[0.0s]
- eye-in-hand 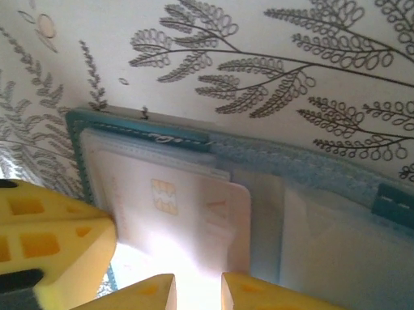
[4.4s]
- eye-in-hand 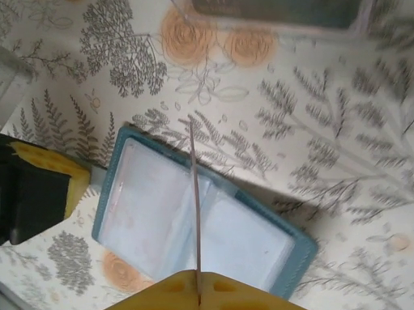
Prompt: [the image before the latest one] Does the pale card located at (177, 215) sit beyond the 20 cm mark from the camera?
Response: No

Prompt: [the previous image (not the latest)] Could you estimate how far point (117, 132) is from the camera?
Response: About 10.1 cm from the camera.

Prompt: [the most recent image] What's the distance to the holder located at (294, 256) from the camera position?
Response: 19.6 cm, roughly.

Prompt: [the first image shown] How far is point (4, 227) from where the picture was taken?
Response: That's 8.8 cm.

